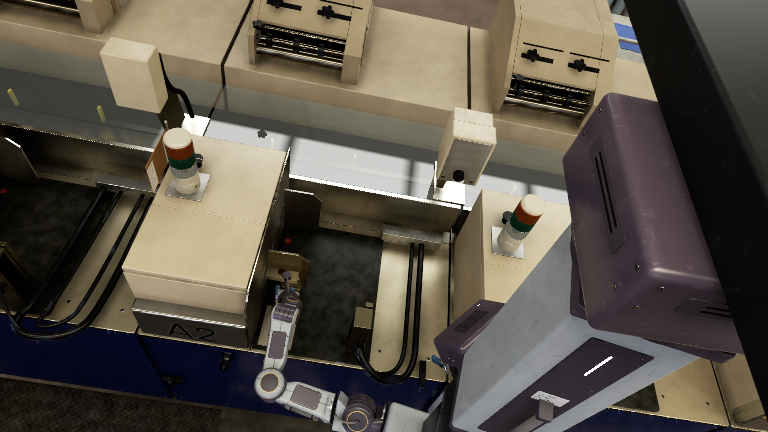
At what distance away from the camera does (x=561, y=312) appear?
593 millimetres

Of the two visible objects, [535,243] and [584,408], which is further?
[535,243]

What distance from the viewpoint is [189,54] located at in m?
2.276

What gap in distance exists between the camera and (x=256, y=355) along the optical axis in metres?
1.888

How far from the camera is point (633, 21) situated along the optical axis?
0.596 meters

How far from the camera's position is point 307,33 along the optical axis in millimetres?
2275

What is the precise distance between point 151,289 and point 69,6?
1415mm

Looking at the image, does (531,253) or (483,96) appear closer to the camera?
(531,253)

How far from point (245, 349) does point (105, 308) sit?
53.0 cm

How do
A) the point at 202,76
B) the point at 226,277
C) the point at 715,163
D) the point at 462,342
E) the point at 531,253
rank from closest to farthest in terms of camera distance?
the point at 715,163 → the point at 462,342 → the point at 226,277 → the point at 531,253 → the point at 202,76

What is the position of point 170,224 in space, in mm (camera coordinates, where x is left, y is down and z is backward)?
(696, 28, -1655)

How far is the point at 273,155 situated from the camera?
1.899 metres

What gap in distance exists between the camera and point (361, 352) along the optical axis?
1.739m

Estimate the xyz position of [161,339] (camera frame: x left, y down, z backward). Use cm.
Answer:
(81.2, 45.1, -185.2)

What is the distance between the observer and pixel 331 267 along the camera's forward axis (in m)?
2.085

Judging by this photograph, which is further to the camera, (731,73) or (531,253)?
(531,253)

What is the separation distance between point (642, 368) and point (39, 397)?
8.966ft

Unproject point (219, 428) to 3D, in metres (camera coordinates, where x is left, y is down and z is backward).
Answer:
(0.800, 1.033, -2.468)

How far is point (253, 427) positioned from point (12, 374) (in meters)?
1.158

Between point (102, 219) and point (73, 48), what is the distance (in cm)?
85.8

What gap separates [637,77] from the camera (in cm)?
277.5

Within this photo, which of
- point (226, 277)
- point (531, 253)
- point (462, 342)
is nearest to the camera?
point (462, 342)

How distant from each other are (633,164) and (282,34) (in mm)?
2102
